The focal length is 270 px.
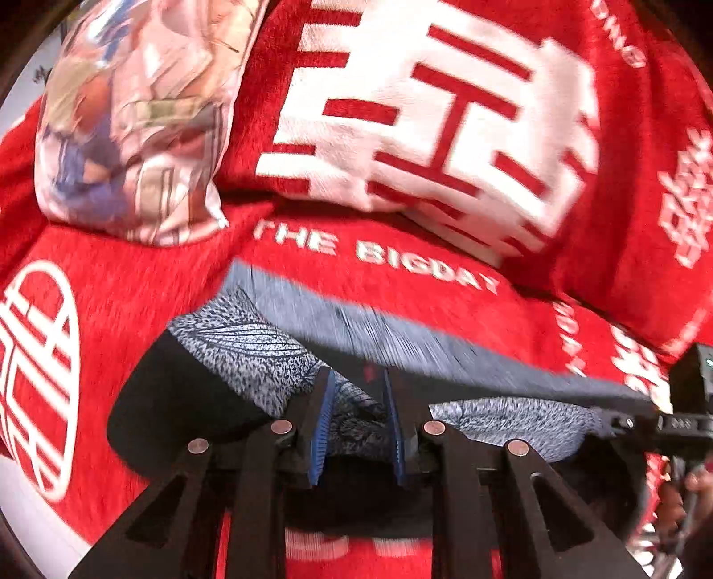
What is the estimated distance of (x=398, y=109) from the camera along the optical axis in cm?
22.0

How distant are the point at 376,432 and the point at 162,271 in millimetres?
245

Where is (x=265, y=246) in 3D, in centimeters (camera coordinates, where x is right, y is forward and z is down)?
(-9.7, 26.9, -5.8)

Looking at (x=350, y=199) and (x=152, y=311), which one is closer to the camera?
(x=152, y=311)

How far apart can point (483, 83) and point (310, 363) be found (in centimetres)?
29.6

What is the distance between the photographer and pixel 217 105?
16.6 cm

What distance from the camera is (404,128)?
0.231m

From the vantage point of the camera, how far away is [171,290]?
21.4cm

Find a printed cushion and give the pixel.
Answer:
[134, 120]

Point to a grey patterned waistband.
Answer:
(268, 352)

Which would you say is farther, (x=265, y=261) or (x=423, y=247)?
(x=423, y=247)

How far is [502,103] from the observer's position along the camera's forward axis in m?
0.199

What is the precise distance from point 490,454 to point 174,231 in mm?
298

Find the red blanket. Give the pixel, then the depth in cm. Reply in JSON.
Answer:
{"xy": [401, 276], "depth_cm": 29.8}

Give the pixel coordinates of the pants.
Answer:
[170, 410]

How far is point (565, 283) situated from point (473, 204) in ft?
0.820

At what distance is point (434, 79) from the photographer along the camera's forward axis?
197 millimetres

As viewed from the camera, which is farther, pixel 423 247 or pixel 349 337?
pixel 423 247

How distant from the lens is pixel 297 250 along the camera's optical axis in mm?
277

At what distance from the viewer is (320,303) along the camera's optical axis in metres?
0.224

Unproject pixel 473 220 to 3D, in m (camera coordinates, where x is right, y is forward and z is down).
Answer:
(0.133, 0.293, -0.097)
